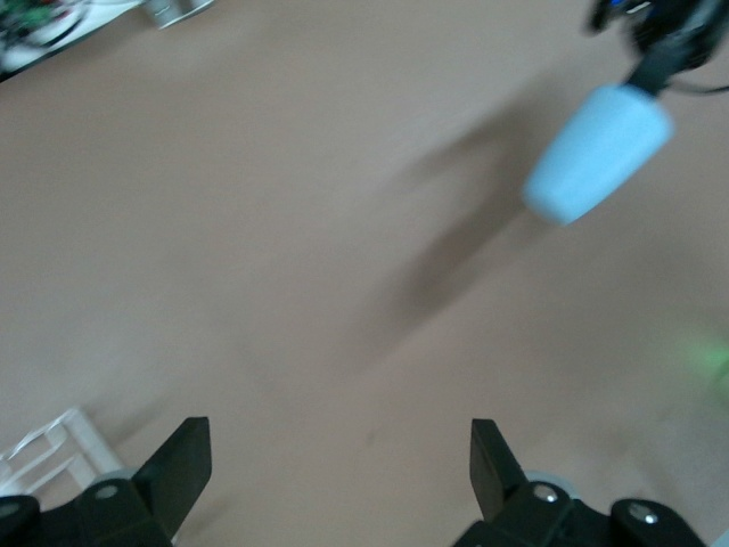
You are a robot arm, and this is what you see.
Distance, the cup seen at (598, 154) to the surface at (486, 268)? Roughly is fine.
29 centimetres
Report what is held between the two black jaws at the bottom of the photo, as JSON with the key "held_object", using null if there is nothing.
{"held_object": null}
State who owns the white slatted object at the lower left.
Can't tell from the photo.
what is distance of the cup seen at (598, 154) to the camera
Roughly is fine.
41 centimetres
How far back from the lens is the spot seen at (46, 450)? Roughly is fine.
56 centimetres
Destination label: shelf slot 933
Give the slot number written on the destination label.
Slot 933
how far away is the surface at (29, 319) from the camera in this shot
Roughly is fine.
57 centimetres
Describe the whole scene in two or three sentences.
A plain beige surface fills most of the view, with two black gripper jaws at the bottom edge and part of a white slatted object at the lower left. At the upper right, a light blue cup-shaped object meets a dark mechanism and a shadow falls on the surface beside it. Part of some electronics with wires shows at the upper left, and there is a faint green glow at the right edge.
